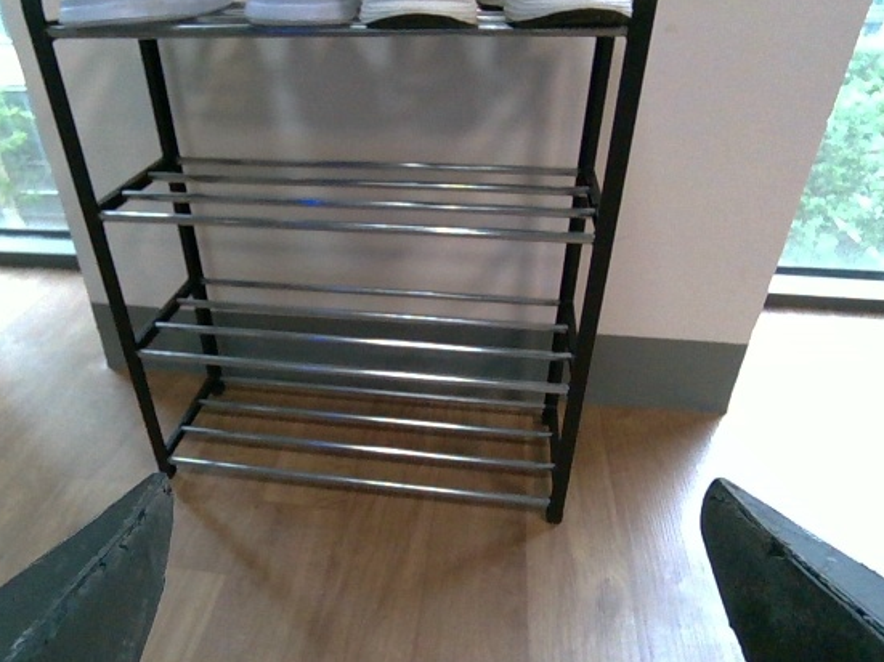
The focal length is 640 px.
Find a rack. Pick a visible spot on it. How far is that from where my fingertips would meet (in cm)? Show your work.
Where the fingertips would meet: at (435, 495), depth ≈ 10.0 cm
Rack: at (454, 404), depth ≈ 94.8 cm
Ahead = object depth − fingertip depth = 94.8 − 10.0 = 84.8 cm
Right of the fingertips ≈ 9.5 cm
Down from the fingertips ≈ 5.5 cm
Distance = √(ahead² + right² + down²) = √(84.8² + 9.5² + 5.5²) = 85.5 cm
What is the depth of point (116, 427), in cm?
93.1
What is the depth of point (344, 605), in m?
0.675
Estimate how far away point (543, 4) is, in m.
0.440
